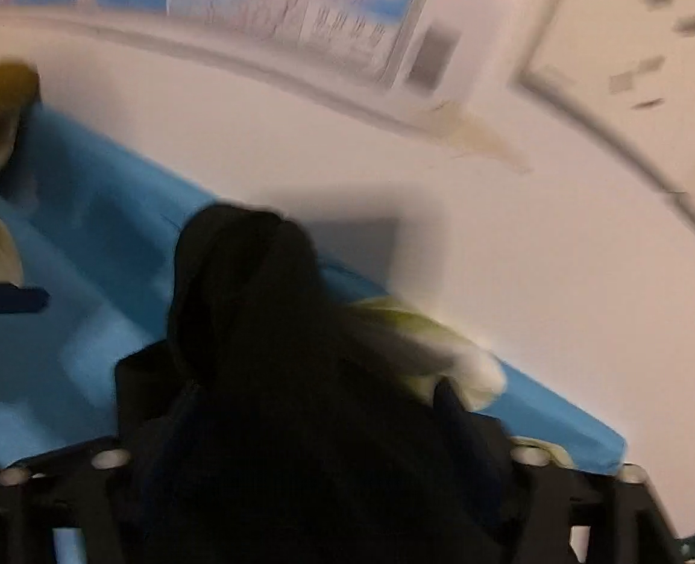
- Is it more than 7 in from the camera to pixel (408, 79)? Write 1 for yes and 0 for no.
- 0
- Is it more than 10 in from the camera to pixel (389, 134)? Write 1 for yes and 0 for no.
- 0
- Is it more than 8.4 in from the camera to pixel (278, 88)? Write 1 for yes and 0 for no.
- 0
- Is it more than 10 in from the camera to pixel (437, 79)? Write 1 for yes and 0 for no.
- 0
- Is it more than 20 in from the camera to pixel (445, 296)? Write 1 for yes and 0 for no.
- 0
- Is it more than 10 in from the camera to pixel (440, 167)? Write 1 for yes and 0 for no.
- 0
